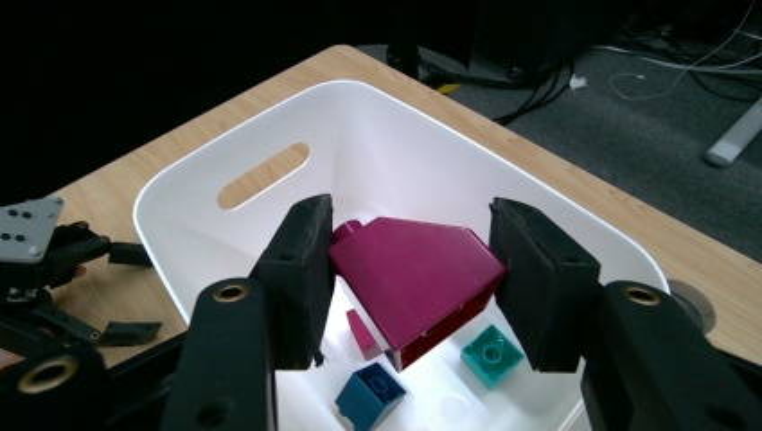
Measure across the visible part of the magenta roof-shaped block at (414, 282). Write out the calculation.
Actual size ~ 3.5 cm
Edges: (369, 222), (452, 333)
Apparent size = sqrt((452 - 369)**2 + (333 - 222)**2) = 139 px
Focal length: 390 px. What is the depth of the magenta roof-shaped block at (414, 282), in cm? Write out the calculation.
Depth = focal length * actual size / apparent size = 390 * 3.5 / 139 = 9.8 cm
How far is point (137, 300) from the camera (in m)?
0.36
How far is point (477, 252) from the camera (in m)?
0.10
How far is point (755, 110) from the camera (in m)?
1.33
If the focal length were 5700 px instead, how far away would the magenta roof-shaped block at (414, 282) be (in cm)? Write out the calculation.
Depth = focal length * actual size / apparent size = 5700 * 3.5 / 139 = 143.5 cm
